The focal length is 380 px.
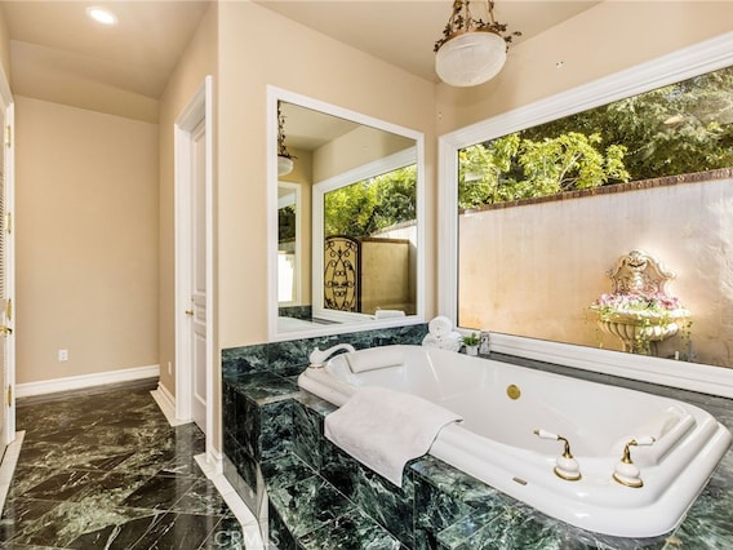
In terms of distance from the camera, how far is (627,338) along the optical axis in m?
2.28

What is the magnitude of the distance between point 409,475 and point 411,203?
88.7 inches

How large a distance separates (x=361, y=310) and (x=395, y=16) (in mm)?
1924

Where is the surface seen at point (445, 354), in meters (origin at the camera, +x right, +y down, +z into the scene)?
(0.53, 0.53, 2.60)

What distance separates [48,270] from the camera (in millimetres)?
3577

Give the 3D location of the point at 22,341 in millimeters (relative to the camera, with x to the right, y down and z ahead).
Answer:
(-3231, 623, 3444)

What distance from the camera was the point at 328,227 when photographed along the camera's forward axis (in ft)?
8.68

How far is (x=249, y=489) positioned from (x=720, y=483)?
1.86 m

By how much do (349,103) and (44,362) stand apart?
3.71 metres

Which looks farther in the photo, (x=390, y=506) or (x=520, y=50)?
(x=520, y=50)

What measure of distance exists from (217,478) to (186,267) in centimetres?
154

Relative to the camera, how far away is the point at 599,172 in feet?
8.00

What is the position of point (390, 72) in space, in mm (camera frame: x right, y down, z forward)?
(175, -1526, 2897)

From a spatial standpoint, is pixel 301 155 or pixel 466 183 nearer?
pixel 301 155

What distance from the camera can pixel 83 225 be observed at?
376cm

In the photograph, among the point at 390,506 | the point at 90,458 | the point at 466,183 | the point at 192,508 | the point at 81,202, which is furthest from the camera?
the point at 81,202

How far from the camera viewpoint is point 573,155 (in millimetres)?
2564

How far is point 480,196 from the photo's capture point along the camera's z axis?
3.06 meters

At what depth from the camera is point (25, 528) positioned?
66.8 inches

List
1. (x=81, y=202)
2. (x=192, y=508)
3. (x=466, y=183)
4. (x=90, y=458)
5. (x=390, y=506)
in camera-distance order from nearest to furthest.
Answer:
(x=390, y=506), (x=192, y=508), (x=90, y=458), (x=466, y=183), (x=81, y=202)

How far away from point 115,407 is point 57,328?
116 centimetres

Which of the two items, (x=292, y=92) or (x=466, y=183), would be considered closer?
(x=292, y=92)

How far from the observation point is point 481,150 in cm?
301
